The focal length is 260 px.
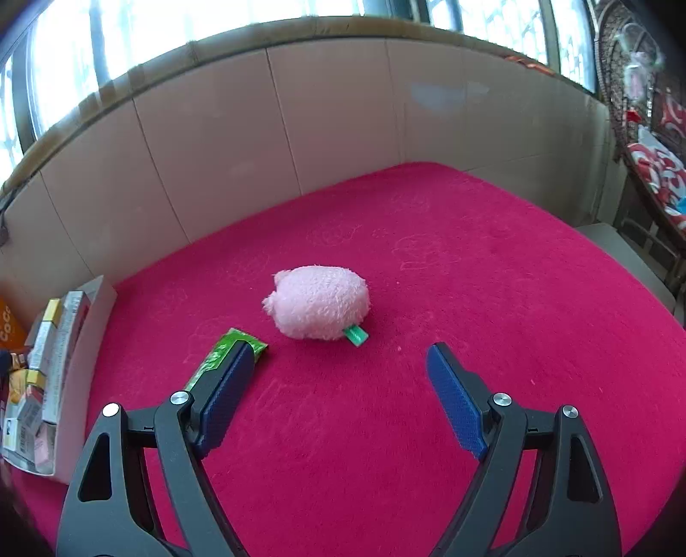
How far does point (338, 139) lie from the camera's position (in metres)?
0.380

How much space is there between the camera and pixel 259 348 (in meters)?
0.196

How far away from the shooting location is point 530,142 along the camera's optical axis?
1.888 ft

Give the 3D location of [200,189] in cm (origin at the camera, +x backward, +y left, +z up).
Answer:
(-33.4, 20.4, 13.6)

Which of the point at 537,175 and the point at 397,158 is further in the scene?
the point at 537,175

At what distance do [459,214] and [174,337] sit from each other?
0.352 meters

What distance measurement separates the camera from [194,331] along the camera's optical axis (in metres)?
0.232

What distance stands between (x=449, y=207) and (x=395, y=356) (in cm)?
22.2

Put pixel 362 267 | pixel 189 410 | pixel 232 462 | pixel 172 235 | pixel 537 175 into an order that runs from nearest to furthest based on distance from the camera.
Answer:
pixel 189 410, pixel 232 462, pixel 362 267, pixel 172 235, pixel 537 175

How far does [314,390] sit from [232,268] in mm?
186

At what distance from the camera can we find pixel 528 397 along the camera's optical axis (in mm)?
134

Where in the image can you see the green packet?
(253, 345)

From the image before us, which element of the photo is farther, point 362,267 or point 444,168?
point 444,168

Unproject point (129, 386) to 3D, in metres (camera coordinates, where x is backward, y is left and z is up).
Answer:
(-0.188, 0.212, -0.104)

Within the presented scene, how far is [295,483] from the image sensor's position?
0.126 m

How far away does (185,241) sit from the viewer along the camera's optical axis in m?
0.363

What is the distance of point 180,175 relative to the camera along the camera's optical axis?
30.6 cm

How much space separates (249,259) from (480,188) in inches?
13.26
